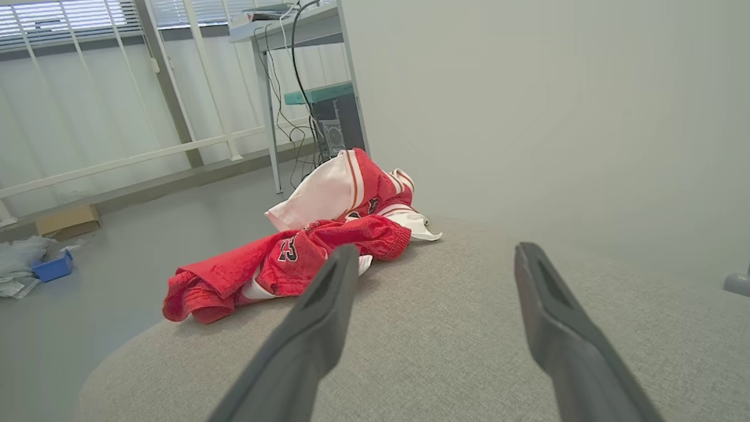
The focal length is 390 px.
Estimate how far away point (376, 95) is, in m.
1.032
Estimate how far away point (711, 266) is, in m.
0.575
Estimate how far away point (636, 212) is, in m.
0.634
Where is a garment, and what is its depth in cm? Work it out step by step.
Position in the image: (264, 271)
Endpoints: (163, 308), (398, 224)
Size in pixels = √((398 - 163)² + (308 - 224)²) = 250 px
True size ≈ 24.9 cm
Distance from the camera = focal length · true size / size in pixels = 390 · 24.9 / 250 = 38.8 cm
